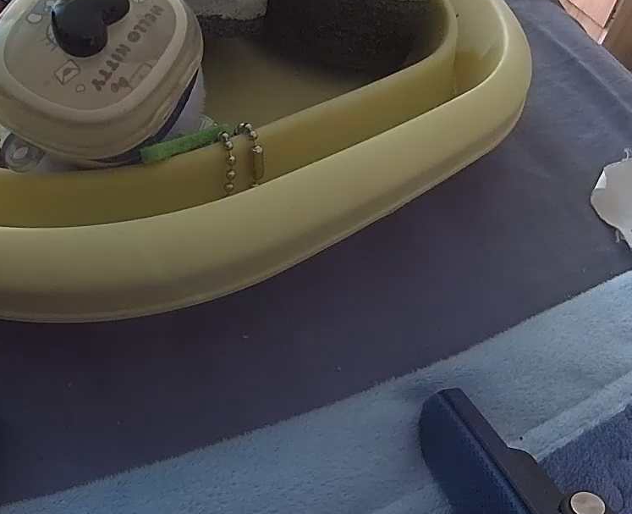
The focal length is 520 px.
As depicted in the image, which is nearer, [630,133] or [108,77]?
[108,77]

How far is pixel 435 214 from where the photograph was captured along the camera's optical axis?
0.20 meters

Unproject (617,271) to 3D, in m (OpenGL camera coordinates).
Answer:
(0.140, -0.007, -0.216)

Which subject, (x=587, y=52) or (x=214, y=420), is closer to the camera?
(x=214, y=420)

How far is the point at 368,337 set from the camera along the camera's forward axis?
0.17m

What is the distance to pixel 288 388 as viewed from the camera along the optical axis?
0.15 meters

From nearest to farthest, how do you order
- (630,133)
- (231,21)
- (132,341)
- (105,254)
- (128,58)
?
(105,254)
(128,58)
(132,341)
(231,21)
(630,133)

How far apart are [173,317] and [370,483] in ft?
0.25

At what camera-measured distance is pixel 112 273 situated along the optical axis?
0.10m

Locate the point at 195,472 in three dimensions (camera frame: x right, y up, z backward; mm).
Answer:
(-30, -57, -129)

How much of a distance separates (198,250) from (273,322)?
64mm

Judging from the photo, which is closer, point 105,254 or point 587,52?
point 105,254

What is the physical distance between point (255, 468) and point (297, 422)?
18 mm

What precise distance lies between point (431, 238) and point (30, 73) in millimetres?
147

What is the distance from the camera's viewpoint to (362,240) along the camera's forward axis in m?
0.19

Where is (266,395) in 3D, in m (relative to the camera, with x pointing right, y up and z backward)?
(-0.013, -0.040, -0.147)

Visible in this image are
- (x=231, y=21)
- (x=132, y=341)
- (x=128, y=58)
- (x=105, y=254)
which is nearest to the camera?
(x=105, y=254)

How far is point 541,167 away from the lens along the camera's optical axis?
9.45 inches

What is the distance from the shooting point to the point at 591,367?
180mm

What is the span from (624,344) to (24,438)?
21.7cm

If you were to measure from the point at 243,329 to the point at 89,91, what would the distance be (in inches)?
3.22

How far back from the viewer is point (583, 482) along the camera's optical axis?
0.15 metres

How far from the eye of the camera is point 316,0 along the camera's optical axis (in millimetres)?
187
